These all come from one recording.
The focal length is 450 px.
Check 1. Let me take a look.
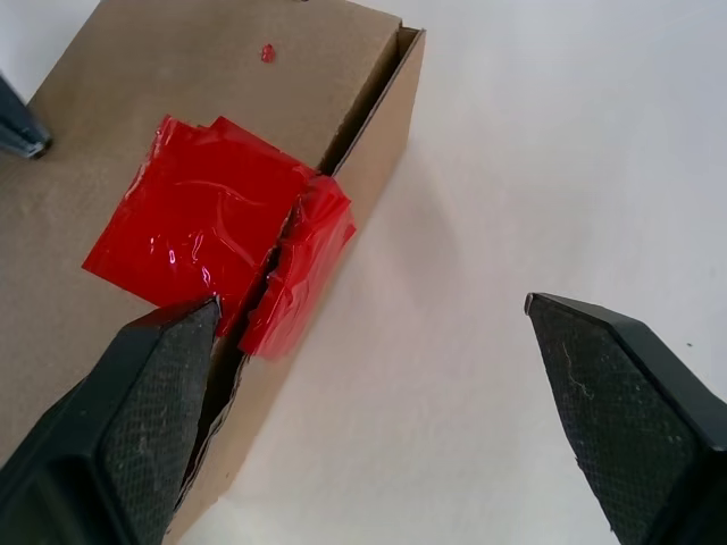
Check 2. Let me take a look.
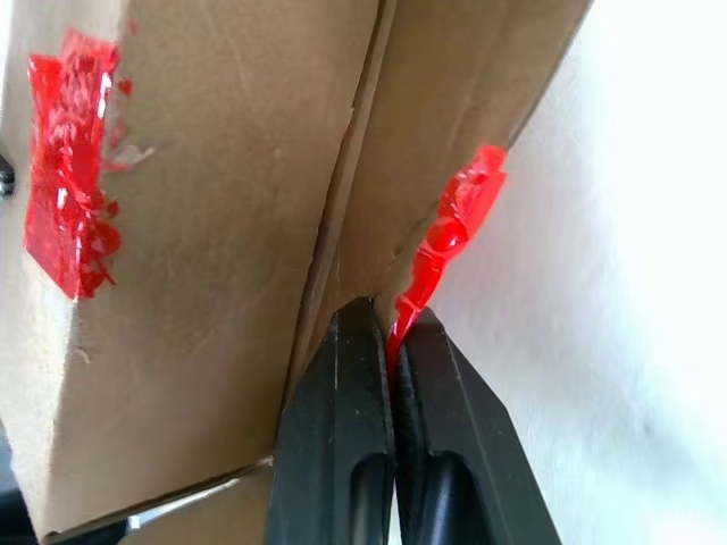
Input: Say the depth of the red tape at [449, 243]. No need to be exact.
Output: ~68 mm
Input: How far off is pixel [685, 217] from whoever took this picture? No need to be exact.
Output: ~92 mm
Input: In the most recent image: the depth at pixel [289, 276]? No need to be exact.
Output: ~105 mm
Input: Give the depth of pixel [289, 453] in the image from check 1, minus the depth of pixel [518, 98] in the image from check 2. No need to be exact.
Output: 80 mm
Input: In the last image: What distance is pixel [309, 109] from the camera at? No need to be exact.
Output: ~90 mm
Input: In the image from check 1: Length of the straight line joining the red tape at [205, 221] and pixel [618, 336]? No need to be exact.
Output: ~84 mm
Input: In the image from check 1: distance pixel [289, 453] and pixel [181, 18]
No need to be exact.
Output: ~138 mm
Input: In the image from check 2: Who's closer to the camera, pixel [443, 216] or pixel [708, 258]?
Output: Pixel [443, 216]
